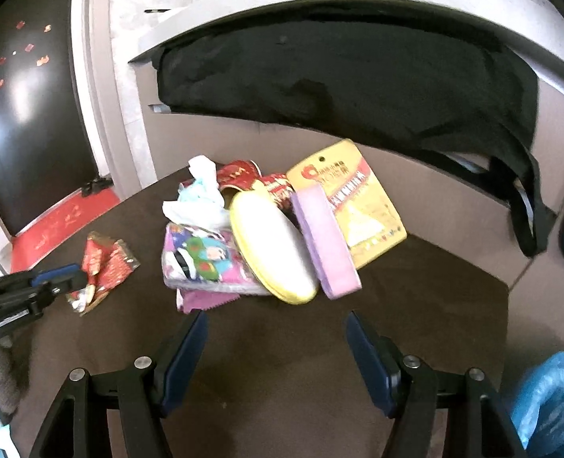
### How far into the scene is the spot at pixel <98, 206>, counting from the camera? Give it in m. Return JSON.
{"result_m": 1.323}

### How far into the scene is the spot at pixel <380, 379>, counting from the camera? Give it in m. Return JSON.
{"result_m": 0.065}

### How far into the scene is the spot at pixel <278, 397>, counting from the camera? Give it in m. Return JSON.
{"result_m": 0.148}

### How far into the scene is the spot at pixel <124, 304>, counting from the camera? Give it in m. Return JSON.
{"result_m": 0.210}

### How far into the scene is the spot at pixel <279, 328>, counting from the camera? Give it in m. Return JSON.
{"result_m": 0.196}

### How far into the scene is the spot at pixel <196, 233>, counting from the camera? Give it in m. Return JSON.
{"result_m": 0.188}

